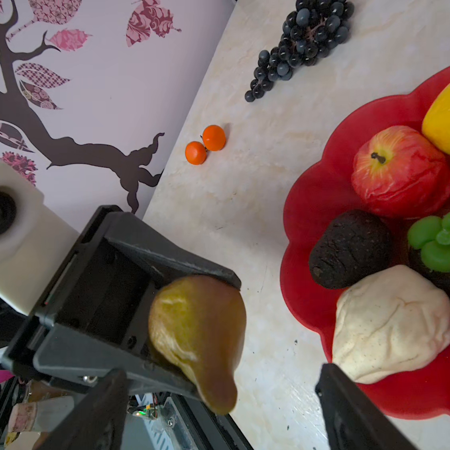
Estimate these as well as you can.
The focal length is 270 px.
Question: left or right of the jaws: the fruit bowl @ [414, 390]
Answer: Right.

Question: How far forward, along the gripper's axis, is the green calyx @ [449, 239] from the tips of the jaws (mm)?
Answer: 86mm.

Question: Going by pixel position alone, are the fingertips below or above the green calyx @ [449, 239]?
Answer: Below.

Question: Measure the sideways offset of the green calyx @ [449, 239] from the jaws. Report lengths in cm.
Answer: Right 14.0cm.

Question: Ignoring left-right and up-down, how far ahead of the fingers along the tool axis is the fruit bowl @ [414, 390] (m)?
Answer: 0.056m.

